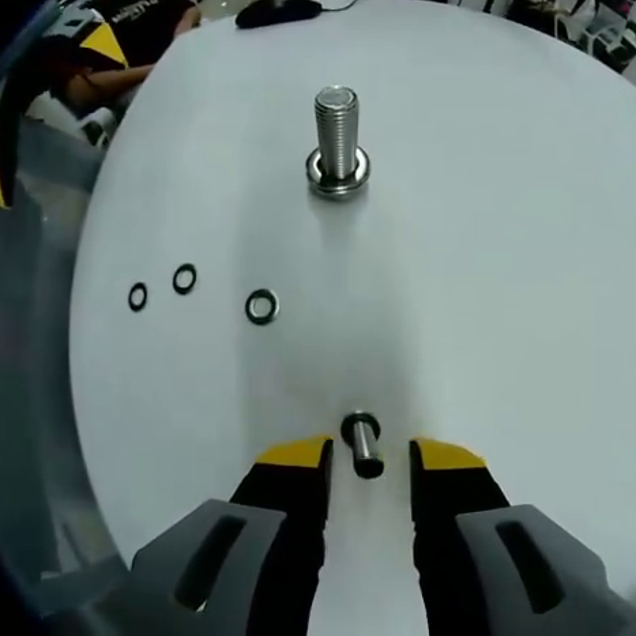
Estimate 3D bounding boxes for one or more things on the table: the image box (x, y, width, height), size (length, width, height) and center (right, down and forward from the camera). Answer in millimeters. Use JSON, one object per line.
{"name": "silver metal bolt", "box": [306, 86, 64, 113], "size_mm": [33, 28, 67], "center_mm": [6, -82, 128]}

